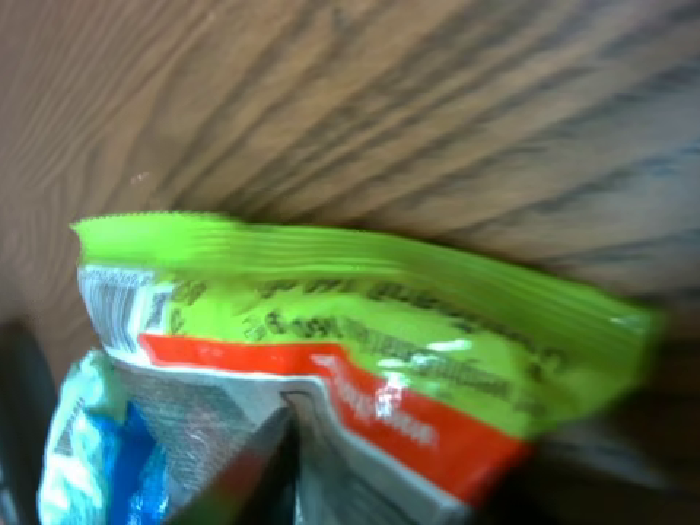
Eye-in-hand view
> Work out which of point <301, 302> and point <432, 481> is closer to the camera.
Point <432, 481>
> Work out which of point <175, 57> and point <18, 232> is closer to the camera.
Point <175, 57>
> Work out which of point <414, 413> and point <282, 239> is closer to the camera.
Point <414, 413>
